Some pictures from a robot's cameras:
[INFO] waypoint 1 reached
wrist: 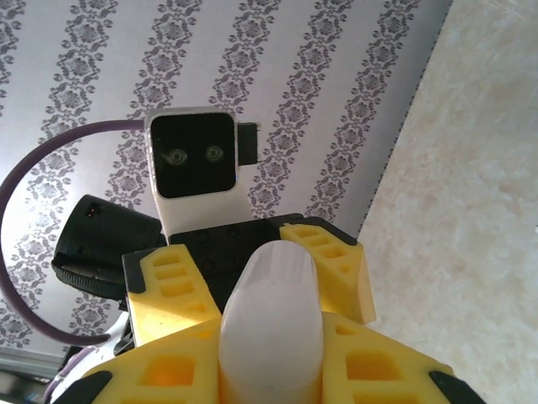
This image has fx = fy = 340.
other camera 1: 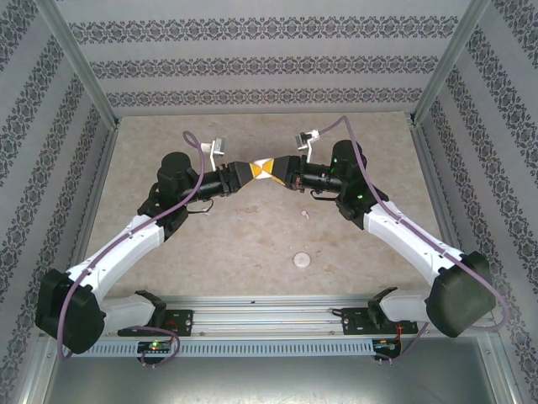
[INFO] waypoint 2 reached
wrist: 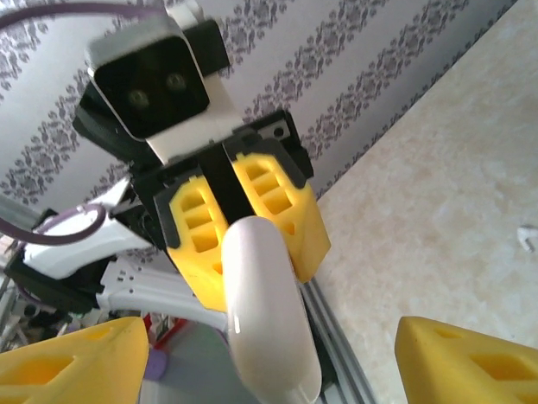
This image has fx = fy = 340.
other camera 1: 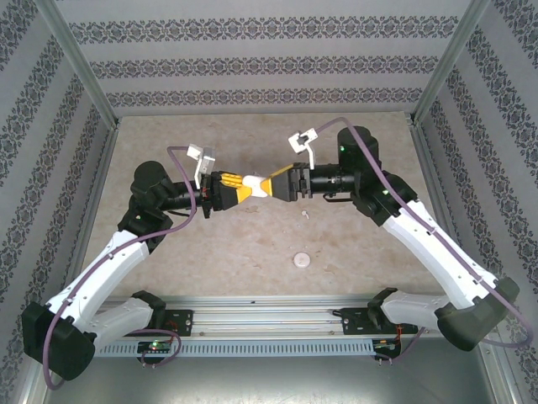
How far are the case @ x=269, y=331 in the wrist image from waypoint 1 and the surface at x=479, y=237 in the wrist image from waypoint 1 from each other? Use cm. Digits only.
44.6
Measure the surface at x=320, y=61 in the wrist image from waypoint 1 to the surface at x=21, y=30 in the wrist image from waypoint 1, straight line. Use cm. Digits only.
54.3
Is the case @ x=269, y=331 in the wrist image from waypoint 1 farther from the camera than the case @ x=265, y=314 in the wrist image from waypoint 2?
Nope
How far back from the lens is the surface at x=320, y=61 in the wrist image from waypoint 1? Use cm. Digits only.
68.8
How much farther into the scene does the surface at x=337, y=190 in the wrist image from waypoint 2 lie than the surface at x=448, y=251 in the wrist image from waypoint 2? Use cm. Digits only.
25.6
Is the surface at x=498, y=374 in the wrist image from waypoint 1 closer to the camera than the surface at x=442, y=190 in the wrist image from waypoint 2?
Yep
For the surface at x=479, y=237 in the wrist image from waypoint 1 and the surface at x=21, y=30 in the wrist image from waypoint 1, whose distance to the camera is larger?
surface at x=21, y=30 in the wrist image from waypoint 1
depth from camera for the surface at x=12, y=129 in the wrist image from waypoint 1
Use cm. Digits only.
61.7
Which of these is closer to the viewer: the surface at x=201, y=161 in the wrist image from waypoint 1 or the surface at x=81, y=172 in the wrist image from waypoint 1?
surface at x=201, y=161 in the wrist image from waypoint 1
